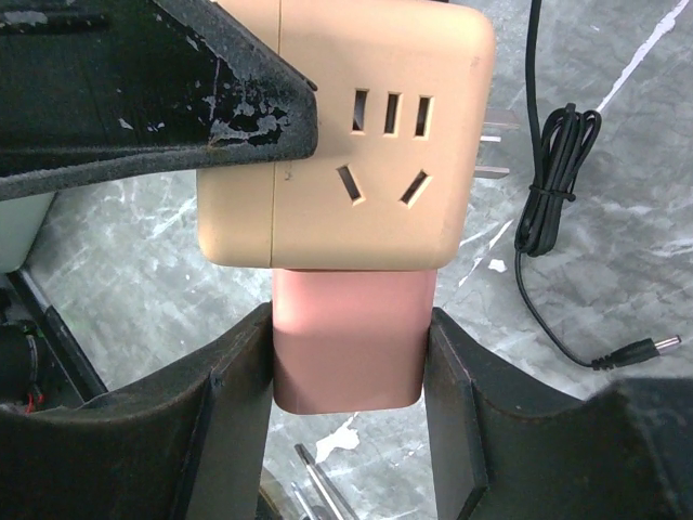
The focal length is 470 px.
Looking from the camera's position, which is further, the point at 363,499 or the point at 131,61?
the point at 363,499

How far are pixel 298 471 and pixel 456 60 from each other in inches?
9.89

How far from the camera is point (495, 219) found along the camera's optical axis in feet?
0.75

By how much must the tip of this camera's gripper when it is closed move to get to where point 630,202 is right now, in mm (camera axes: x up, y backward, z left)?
(43, -49, -123)

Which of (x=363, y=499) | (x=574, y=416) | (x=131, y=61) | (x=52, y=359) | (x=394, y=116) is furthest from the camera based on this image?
(x=52, y=359)

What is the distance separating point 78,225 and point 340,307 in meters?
0.35

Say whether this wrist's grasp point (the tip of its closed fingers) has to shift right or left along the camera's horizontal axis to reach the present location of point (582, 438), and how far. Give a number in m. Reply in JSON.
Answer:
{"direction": "right", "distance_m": 0.020}

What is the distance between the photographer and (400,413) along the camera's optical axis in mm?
246

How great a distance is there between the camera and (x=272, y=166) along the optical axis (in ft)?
0.30

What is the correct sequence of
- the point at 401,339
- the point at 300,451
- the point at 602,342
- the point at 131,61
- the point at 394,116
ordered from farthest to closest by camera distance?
the point at 300,451 > the point at 602,342 > the point at 401,339 > the point at 394,116 > the point at 131,61

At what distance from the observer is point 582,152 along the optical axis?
201mm

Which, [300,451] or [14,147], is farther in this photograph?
[300,451]

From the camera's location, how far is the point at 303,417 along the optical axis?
0.28 meters

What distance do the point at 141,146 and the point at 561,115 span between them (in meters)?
0.18

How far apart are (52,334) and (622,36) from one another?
0.44m

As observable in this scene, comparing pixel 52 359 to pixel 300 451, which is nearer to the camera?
pixel 300 451

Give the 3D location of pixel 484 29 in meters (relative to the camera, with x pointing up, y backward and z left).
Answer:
(0.044, -0.088, -0.027)

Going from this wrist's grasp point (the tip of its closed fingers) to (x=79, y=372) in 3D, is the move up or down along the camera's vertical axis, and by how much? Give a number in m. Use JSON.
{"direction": "down", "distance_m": 0.070}

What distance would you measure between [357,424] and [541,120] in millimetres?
183

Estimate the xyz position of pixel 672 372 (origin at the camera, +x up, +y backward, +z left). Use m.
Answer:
(-0.047, -0.187, -0.136)

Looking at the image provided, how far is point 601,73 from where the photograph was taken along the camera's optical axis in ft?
0.68

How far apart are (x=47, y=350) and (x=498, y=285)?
1.174ft

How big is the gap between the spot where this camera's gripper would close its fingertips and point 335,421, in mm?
137

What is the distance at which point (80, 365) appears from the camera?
0.38 m

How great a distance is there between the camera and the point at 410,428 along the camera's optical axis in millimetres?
243

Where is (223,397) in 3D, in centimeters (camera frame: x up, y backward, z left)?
(-2.6, -9.2, 2.4)

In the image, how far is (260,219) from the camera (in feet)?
0.32
